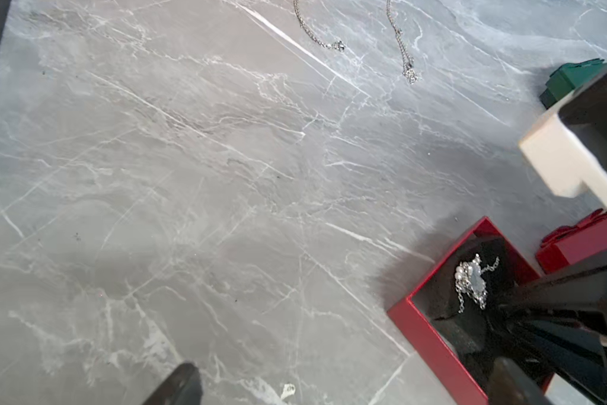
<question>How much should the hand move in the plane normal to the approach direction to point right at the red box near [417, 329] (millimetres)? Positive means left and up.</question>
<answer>(-39, -94)</answer>
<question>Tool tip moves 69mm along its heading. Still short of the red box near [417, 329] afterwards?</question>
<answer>Yes</answer>
